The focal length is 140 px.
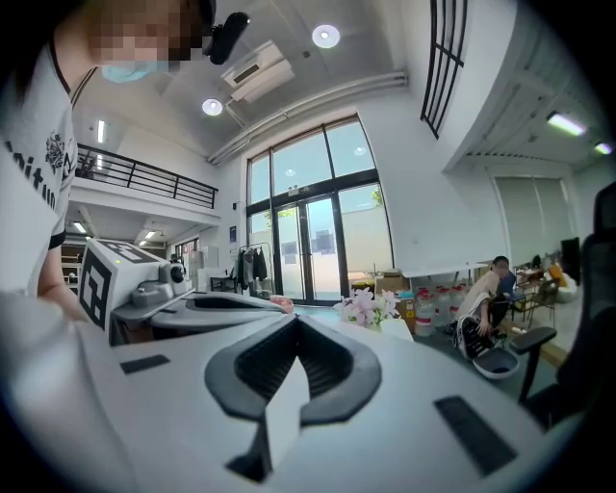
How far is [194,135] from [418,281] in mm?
5915

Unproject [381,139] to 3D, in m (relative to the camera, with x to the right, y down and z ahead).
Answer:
(1.583, -2.057, 2.218)

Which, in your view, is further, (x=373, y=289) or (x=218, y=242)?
(x=218, y=242)

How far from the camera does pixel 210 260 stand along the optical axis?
12.217ft

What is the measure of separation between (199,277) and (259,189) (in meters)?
2.94

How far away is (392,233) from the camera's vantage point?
2176mm

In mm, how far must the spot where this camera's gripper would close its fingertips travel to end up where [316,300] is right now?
3075

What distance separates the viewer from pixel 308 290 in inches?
119.80

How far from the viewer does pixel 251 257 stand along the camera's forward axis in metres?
3.14

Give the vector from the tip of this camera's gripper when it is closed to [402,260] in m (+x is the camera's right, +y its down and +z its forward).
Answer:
(1.683, 0.184, 1.962)

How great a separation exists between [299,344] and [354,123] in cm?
411.5

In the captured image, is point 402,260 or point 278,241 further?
point 278,241

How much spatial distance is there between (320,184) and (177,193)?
359.7cm

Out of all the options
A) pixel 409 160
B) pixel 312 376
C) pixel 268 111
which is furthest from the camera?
pixel 268 111

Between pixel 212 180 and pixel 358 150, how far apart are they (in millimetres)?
4116

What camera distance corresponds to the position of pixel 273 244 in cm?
336.1

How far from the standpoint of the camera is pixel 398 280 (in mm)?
1798

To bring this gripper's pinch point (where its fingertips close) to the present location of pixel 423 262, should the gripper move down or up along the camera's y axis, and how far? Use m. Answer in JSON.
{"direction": "down", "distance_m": 0.209}

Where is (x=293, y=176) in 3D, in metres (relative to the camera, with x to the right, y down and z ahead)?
(-0.150, -1.649, 3.277)

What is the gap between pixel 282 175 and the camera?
3405 millimetres

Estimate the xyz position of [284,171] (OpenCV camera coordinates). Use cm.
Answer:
(-37.2, -184.2, 339.0)

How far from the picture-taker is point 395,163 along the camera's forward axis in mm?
2122

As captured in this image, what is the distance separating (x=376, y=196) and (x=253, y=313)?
3.04m

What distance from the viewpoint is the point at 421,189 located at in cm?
191.2

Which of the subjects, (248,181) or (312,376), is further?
(248,181)

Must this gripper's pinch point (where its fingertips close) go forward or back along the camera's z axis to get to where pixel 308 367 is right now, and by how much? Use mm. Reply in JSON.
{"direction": "back", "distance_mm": 21}

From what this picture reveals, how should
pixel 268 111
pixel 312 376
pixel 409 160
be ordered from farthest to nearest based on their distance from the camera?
pixel 268 111
pixel 409 160
pixel 312 376
